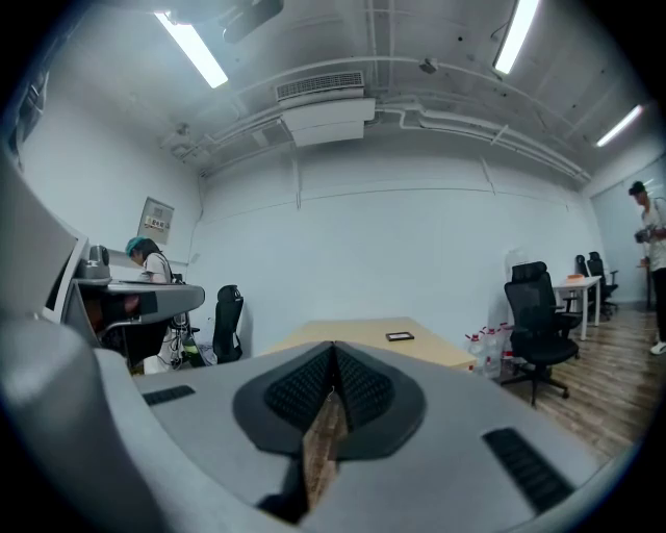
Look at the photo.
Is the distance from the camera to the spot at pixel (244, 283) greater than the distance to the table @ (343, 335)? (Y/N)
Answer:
Y
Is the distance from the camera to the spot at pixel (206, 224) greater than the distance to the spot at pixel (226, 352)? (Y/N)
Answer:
Y
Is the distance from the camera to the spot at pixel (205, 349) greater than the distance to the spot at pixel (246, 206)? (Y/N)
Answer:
N
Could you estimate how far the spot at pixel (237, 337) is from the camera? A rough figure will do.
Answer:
133 centimeters
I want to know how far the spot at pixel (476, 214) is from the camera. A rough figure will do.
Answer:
134 centimeters
